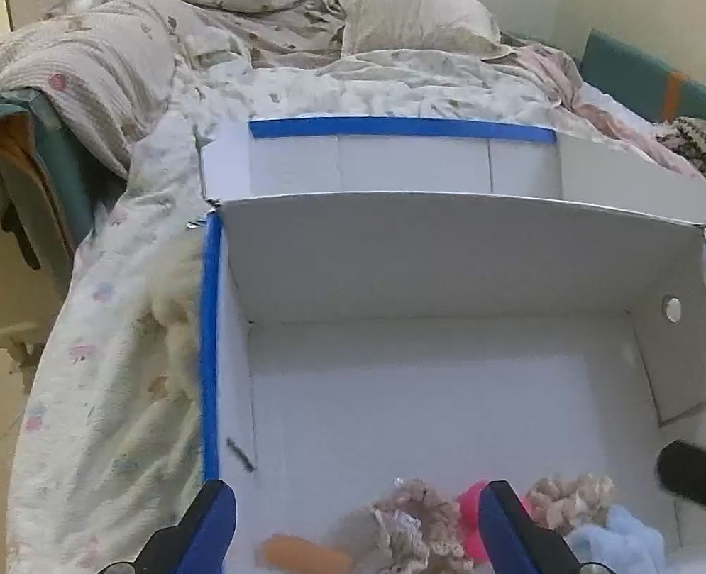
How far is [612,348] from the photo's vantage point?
1.051 ft

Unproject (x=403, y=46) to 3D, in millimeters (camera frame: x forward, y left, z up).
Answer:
(987, -122, 618)

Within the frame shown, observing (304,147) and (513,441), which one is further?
(304,147)

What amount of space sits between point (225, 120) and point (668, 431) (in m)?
0.771

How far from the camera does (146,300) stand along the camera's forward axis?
14.23 inches

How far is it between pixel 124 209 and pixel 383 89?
55.4 centimetres

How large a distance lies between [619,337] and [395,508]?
246 millimetres

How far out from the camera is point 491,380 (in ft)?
0.980

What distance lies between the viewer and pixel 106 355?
0.318 metres

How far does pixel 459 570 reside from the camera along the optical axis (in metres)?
0.200

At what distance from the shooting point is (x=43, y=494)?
0.239 m

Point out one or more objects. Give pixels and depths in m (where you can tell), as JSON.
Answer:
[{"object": "light blue fluffy scrunchie", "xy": [624, 548], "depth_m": 0.163}, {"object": "cream scrunchie", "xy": [570, 497], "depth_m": 0.231}, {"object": "beige lace scrunchie", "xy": [425, 554]}, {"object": "pillow", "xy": [418, 22], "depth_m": 0.987}, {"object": "orange cylinder", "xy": [305, 558], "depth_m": 0.215}, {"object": "pink rubber duck", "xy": [471, 518]}]

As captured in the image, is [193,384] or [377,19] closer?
[193,384]

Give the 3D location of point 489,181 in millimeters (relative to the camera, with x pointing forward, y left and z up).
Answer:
(452, -146, 119)

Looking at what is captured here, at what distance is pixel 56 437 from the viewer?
0.267 m

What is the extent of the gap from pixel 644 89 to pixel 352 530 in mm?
1480

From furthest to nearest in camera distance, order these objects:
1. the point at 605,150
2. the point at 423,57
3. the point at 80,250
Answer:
the point at 423,57
the point at 80,250
the point at 605,150

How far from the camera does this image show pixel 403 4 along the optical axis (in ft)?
3.218
